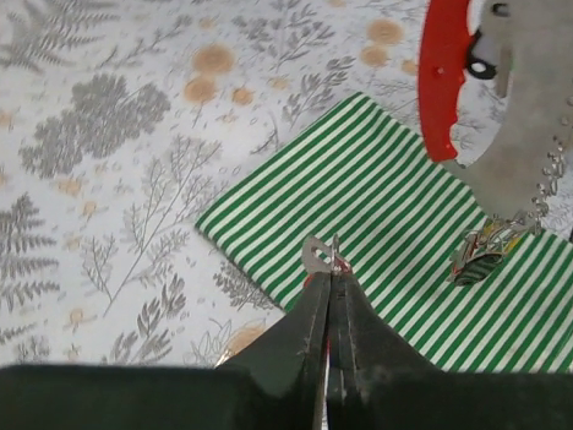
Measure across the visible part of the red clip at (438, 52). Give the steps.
Actual size ≈ 2.3 cm
Edges: (420, 50), (466, 57)
Size in the image = sqrt((466 - 420)^2 + (57 - 50)^2) = 47 px
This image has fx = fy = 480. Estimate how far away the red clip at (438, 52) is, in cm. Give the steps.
Depth = focal length * actual size / size in the image = 480 * 2.3 / 47 = 23.5 cm
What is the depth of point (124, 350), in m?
0.324
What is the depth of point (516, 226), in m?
0.267
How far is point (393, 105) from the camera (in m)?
0.457
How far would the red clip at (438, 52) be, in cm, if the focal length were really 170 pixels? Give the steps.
Depth = focal length * actual size / size in the image = 170 * 2.3 / 47 = 8.3 cm
